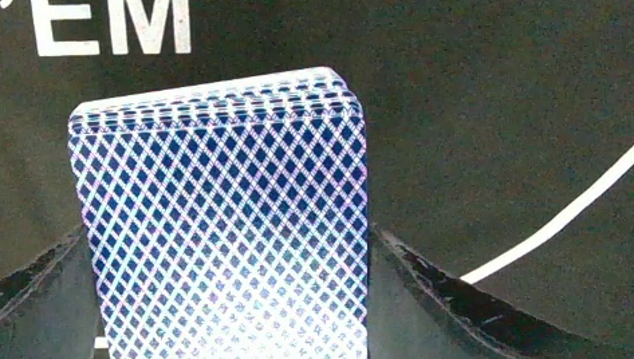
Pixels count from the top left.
**Question:** Looking at this photo, what's the depth of pixel column 437, row 315? In meters, please.
**Answer:** 0.092

**Question:** What depth does the camera see pixel column 547, row 243 at? In meters, please.
**Answer:** 0.183

**Question:** What distance separates pixel column 264, row 55 from the camera? In meters, please.
**Answer:** 0.153

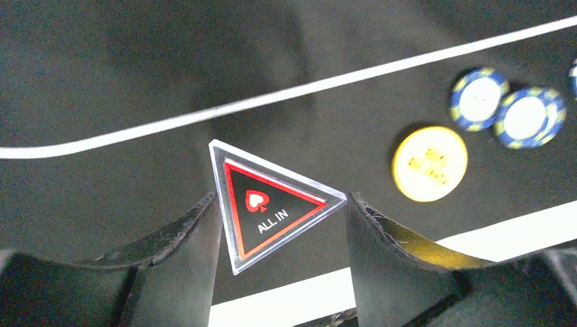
**Question:** Looking at this photo, what's the depth of pixel column 129, row 196? In meters, please.
**Answer:** 0.186

**Question:** What depth does the camera see pixel column 318, row 163 at? In meters, please.
**Answer:** 0.196

**Question:** What distance separates pixel column 26, row 203 from the camera? In meters, please.
**Answer:** 0.179

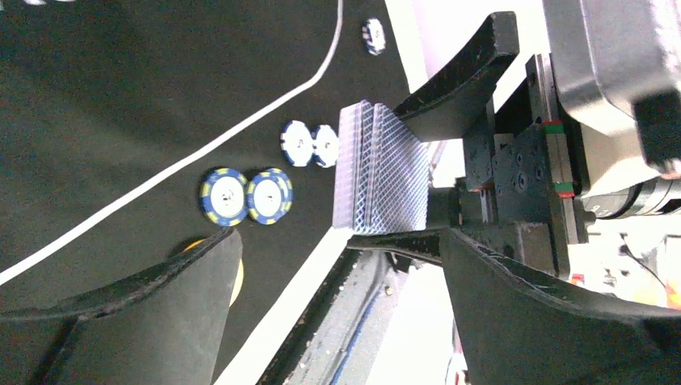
**Question:** Looking at this photo, what's the depth of pixel column 72, row 139? In meters, please.
**Answer:** 0.164

**Question:** What depth does the camera see pixel column 183, row 213 at? In meters, please.
**Answer:** 0.212

**Question:** What distance separates pixel column 324, row 324 from the camera? In meters, please.
**Answer:** 0.326

